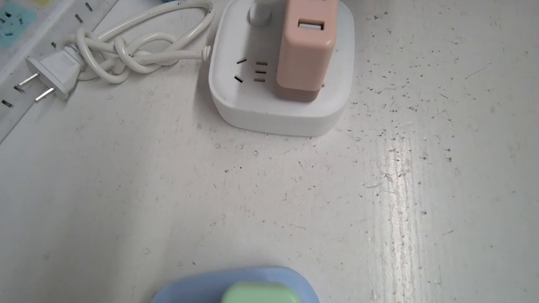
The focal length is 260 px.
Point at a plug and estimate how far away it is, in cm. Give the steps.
Location: (312, 3)
Endpoints: (282, 36), (335, 44)
Apparent span = sqrt((335 - 282)^2 + (44 - 36)^2) = 54 px
Physical span ≈ 2.6 cm
Distance from the camera = focal length * physical span / apparent span = 260 * 2.6 / 54 = 12.5 cm
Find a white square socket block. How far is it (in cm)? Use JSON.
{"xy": [244, 60], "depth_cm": 17.7}
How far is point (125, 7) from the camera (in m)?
0.234
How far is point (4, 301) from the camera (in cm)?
16.9
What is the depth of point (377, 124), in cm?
19.1
